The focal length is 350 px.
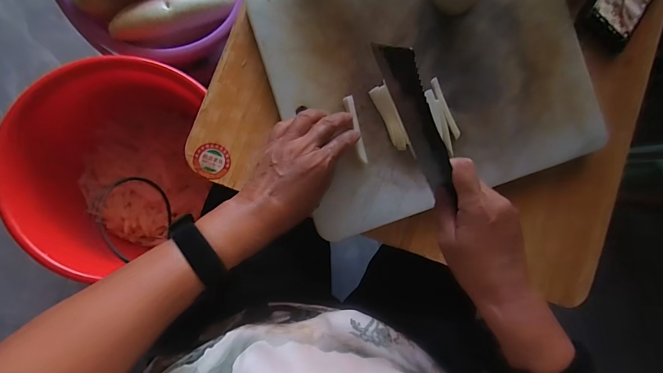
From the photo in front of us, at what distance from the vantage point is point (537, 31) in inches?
17.68

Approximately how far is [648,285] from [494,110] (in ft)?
3.587

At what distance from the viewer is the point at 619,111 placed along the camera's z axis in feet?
1.635

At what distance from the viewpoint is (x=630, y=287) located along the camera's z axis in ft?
3.753

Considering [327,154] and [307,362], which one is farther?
[327,154]

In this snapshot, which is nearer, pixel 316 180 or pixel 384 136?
pixel 316 180

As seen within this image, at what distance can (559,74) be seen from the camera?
448 mm

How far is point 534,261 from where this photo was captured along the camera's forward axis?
0.478m

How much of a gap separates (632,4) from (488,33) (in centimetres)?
24.4

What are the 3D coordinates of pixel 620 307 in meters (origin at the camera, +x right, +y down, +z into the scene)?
(0.972, 0.405, 1.180)

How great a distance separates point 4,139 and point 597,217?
87.1 centimetres

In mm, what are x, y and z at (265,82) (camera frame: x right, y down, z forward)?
(-77, -122, 411)

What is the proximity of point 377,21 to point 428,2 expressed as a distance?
0.237 ft

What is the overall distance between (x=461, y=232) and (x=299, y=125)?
18.7 centimetres

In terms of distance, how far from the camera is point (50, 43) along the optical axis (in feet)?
3.007

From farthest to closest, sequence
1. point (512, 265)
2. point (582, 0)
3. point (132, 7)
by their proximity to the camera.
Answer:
point (132, 7)
point (582, 0)
point (512, 265)

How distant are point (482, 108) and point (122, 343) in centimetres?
43.5

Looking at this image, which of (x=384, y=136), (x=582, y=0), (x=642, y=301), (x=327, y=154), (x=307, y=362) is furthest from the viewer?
(x=642, y=301)

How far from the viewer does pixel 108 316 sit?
0.800 feet

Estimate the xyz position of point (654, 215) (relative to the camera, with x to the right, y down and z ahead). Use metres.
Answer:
(0.939, 0.084, 1.021)

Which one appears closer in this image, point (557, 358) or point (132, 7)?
point (557, 358)

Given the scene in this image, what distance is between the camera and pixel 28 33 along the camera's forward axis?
2.921 ft

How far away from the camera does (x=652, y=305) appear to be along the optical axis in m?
1.105
